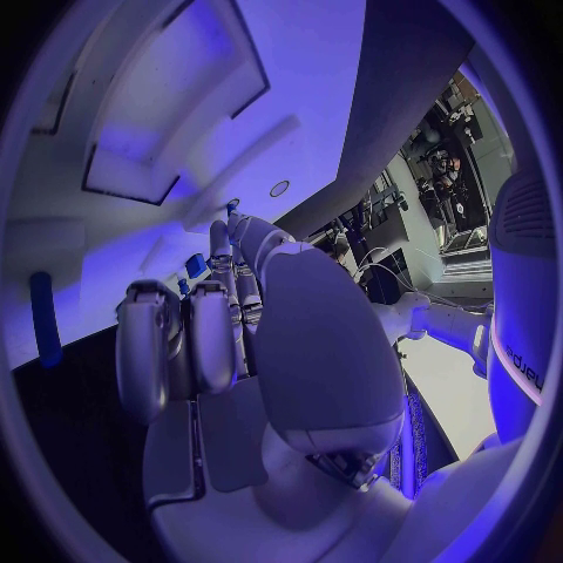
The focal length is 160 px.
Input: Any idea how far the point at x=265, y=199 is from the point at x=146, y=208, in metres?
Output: about 0.113 metres
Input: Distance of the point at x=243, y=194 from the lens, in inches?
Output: about 4.9 inches
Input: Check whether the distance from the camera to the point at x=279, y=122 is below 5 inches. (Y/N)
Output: Y
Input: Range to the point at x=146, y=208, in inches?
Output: about 3.0 inches
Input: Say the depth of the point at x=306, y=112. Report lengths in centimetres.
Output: about 8.2 centimetres
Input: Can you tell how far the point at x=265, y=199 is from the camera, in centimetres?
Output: about 15.7 centimetres
